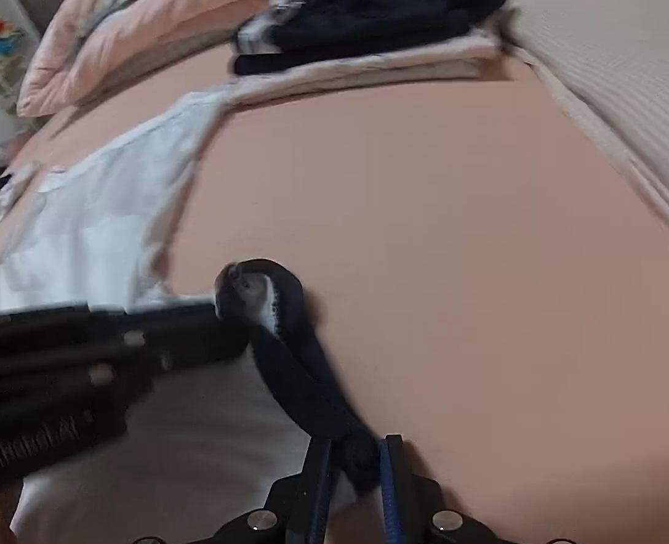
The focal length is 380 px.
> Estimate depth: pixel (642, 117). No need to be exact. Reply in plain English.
Its depth is about 16cm.
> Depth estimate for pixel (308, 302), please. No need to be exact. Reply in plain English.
Maybe 16cm.
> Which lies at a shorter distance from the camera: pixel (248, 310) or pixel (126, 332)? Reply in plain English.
It's pixel (126, 332).
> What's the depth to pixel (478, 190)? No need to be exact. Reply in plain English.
Roughly 17cm.
